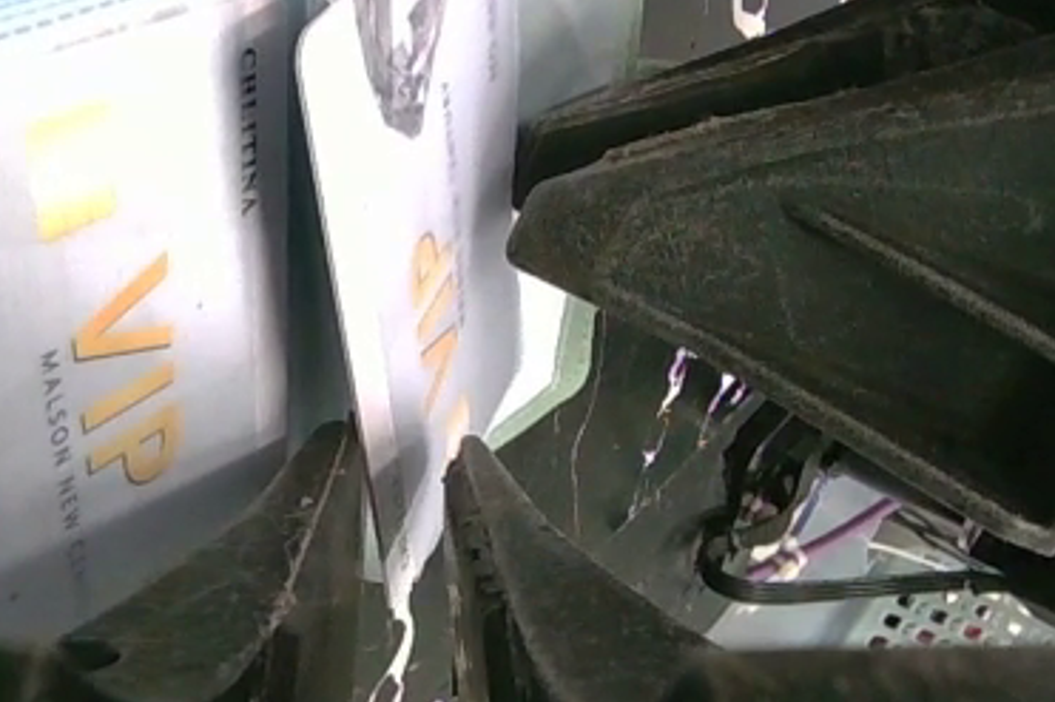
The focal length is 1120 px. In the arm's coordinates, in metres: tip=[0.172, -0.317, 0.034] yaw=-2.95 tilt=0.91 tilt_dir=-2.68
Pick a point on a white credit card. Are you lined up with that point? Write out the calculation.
White credit card: at (15, 260)
Spot straight below the gripper: (401, 459)
Error right in the image: about -0.042 m
Error up in the image: about 0.052 m
Image right, in the arm's axes = (cos(yaw), sin(yaw)) = (cos(-2.95), sin(-2.95)) = (-0.982, -0.190)
Image up, in the arm's axes = (-sin(yaw), cos(yaw)) = (0.190, -0.982)
Move = error right * image right + error up * image up = -0.042 * (-0.982, -0.190) + 0.052 * (0.190, -0.982) = (0.051, -0.043) m
Target = tip + move = (0.172, -0.317) + (0.051, -0.043) = (0.223, -0.360) m
Length of the move = sqrt(0.051^2 + (-0.043)^2) = 0.067 m
Lined up (within 0.02 m)? 0.067 >= 0.02, so no
